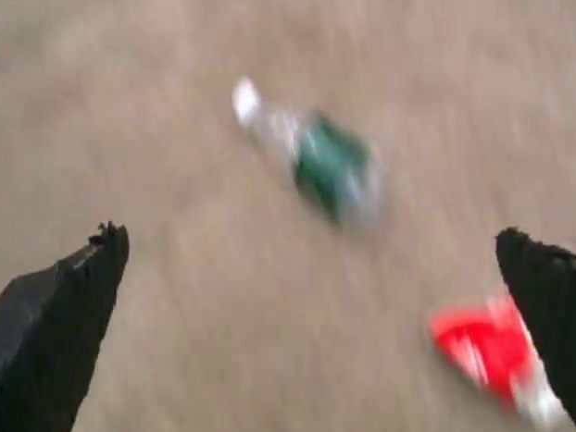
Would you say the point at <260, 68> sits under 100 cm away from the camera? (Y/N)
Y

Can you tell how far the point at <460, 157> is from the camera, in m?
about 0.484 m

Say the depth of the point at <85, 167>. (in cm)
about 46.9 cm

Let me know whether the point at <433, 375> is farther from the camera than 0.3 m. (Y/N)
Y

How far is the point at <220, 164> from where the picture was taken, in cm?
about 47.3 cm

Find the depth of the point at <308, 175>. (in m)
about 0.438 m

